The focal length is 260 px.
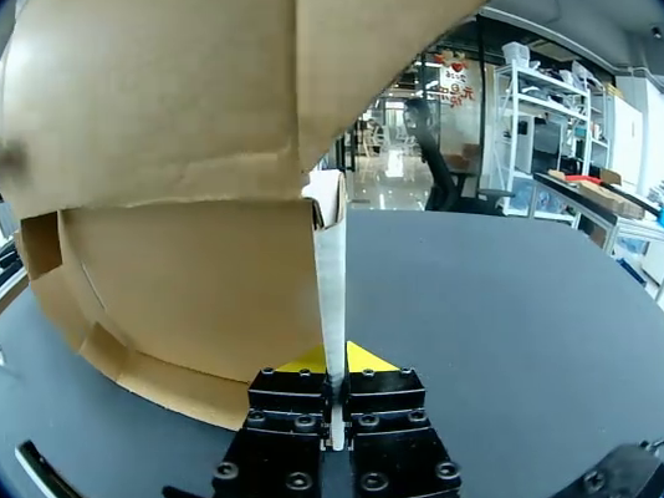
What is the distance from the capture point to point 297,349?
11.9 cm

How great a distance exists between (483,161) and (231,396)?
3.219 metres

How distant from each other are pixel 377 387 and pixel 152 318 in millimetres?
134

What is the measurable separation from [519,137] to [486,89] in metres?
0.726

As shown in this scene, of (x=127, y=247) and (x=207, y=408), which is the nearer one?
(x=127, y=247)

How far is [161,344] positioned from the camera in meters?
0.141

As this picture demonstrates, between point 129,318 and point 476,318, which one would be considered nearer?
point 129,318

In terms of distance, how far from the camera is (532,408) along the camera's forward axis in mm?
115

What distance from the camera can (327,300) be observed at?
0.247 feet

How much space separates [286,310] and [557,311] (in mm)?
275

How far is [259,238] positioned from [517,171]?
2.794m

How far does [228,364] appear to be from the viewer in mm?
136

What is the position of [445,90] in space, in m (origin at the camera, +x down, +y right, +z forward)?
(-1.829, 1.286, 2.396)

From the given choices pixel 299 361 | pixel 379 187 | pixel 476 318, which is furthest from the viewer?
pixel 379 187

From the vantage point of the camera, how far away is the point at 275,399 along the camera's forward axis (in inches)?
2.82

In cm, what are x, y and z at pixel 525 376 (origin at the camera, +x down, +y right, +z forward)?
(9.7, 14.7, 14.2)

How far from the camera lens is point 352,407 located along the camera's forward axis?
72 mm

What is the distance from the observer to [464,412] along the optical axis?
0.130m

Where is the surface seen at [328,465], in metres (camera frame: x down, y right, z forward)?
(0.119, -0.003, 0.109)

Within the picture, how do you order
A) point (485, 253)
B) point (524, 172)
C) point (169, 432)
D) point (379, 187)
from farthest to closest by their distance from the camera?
point (379, 187), point (524, 172), point (485, 253), point (169, 432)

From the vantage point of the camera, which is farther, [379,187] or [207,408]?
[379,187]

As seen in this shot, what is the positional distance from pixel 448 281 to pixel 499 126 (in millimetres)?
3037

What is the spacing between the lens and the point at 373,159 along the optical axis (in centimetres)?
436.5
